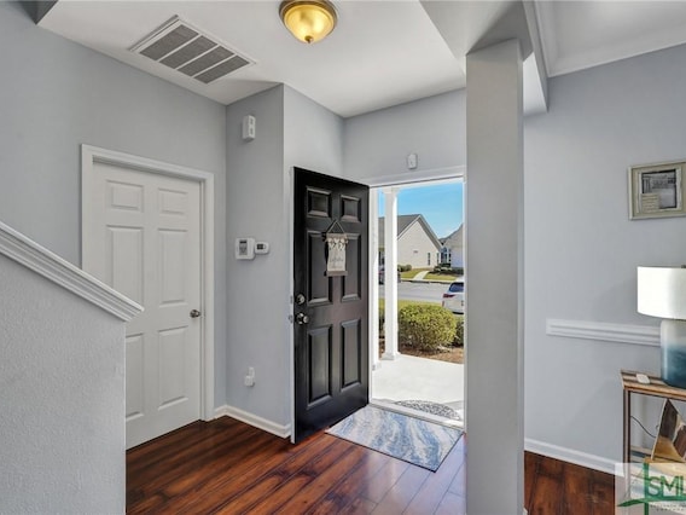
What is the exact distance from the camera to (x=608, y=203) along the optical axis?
2.11m

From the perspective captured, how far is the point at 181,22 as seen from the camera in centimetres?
195

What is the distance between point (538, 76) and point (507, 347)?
1.46m

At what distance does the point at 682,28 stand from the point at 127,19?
3028 millimetres

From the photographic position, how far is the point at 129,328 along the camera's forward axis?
249 centimetres

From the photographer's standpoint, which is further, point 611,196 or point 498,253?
point 611,196

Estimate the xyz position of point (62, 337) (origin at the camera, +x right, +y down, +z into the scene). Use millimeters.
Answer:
(-893, 256, 1154)

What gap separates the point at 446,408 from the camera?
311cm

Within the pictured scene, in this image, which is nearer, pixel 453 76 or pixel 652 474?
pixel 652 474

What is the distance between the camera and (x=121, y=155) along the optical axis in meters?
2.37

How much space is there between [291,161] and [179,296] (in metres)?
1.36

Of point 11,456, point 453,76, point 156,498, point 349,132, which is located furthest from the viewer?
point 349,132

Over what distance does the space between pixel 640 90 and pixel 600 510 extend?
2.33m

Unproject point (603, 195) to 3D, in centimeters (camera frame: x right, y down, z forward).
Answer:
(160, -38, 213)

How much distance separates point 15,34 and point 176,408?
2535 mm

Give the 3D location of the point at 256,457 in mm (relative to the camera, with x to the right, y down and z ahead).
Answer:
(-566, 1316, 2349)

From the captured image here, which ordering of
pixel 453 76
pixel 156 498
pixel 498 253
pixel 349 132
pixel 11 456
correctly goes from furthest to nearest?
pixel 349 132
pixel 453 76
pixel 156 498
pixel 498 253
pixel 11 456

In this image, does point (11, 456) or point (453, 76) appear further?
point (453, 76)

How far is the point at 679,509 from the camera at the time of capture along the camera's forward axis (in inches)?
64.8

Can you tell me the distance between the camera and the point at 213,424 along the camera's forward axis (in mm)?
2821

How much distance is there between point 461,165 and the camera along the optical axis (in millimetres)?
2639

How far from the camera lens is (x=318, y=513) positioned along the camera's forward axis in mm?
1826

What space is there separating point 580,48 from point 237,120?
8.03 feet
